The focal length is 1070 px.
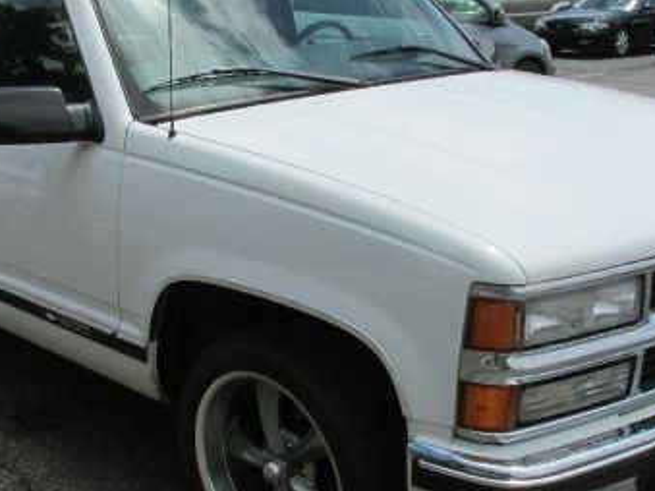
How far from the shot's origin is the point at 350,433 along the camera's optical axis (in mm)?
2653

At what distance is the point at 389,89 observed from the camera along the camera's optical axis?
11.8 feet

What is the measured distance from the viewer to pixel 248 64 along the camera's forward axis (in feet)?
11.3

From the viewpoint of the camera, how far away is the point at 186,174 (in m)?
2.96

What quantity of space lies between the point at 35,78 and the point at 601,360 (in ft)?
7.10

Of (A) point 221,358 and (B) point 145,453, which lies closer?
(A) point 221,358

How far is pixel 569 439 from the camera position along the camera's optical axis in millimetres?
2471

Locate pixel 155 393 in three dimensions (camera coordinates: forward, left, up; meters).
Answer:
(3.35, 0.54, -0.47)

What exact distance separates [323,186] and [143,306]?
0.80 meters

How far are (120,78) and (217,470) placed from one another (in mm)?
1224

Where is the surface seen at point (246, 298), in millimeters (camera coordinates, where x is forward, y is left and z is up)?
(2978, 227, -148)

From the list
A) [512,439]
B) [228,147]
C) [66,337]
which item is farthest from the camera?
[66,337]

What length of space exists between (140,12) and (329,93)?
657 millimetres

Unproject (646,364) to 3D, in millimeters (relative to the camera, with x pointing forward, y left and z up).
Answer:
(2635, -772, -289)

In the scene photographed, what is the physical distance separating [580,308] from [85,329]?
5.43ft

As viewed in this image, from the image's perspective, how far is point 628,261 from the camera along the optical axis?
250 cm

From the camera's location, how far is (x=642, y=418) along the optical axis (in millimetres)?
2587

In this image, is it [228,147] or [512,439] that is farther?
[228,147]

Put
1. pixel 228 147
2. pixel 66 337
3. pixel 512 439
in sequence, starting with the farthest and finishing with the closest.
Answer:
pixel 66 337, pixel 228 147, pixel 512 439

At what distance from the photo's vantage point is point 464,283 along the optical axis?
2.36 m

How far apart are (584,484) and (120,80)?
1.80 m

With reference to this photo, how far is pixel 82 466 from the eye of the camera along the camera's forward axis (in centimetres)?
388
